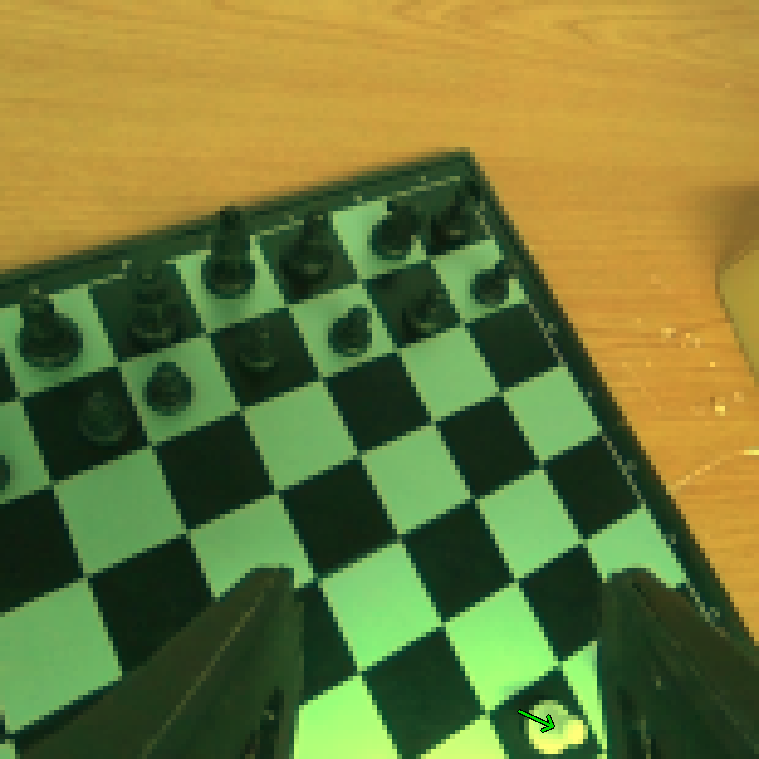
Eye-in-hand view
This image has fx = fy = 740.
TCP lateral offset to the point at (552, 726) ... right 0.034 meters
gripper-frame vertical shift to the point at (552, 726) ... down 0.142 meters
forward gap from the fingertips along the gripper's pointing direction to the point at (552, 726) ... 0.095 meters
